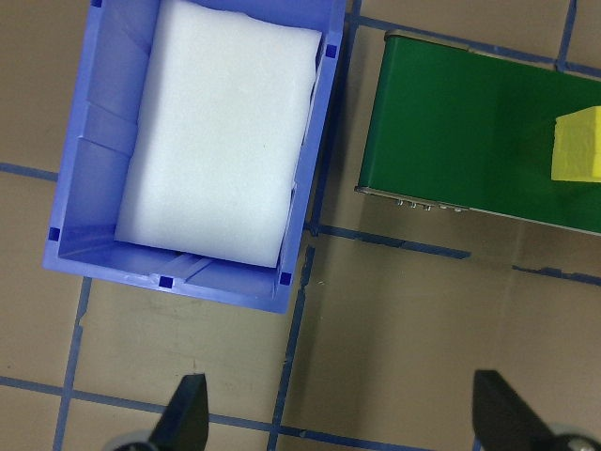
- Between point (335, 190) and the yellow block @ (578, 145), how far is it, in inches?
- ~9.4 inches
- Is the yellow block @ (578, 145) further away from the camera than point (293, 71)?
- nope
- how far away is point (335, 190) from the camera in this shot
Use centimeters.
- Somewhere near 49.5 centimeters.
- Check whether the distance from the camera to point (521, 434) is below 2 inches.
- nope
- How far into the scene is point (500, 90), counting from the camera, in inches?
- It's 16.7 inches away.
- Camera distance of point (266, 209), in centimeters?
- Roughly 46.2 centimeters.
